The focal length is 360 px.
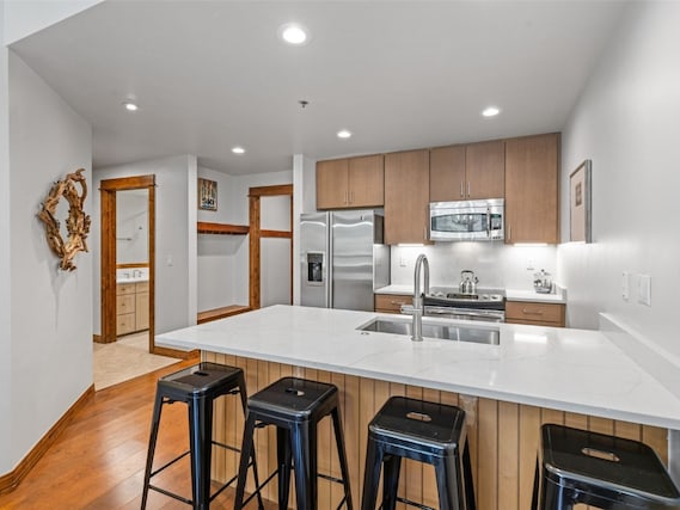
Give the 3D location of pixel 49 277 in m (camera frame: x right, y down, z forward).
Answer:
(-2.05, 0.16, 2.58)

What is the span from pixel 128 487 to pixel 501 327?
2.27m

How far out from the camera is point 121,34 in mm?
1906

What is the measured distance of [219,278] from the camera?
5364 mm

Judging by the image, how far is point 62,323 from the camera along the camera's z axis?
9.18ft

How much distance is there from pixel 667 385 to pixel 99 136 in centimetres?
456

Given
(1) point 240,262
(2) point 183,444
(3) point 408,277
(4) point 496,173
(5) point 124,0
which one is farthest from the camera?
(1) point 240,262

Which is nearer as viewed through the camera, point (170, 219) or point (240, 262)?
point (170, 219)

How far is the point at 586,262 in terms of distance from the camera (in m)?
2.34

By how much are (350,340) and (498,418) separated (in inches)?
27.8

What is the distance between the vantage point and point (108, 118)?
316 cm

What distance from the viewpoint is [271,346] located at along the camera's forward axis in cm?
165

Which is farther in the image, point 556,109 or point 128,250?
point 128,250

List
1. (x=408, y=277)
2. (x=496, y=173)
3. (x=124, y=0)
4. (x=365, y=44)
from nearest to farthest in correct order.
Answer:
(x=124, y=0) < (x=365, y=44) < (x=496, y=173) < (x=408, y=277)

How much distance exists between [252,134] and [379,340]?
2.61 m

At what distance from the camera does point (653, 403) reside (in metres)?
1.02

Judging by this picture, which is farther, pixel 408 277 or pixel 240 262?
pixel 240 262

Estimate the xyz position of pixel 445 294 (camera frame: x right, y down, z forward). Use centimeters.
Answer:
(109, 41, 371)

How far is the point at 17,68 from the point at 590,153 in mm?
3481

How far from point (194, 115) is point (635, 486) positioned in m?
3.39

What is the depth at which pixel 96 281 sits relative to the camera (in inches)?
197

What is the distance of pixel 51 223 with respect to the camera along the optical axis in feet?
8.25

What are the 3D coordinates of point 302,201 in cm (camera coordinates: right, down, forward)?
(-44, -64, 429)
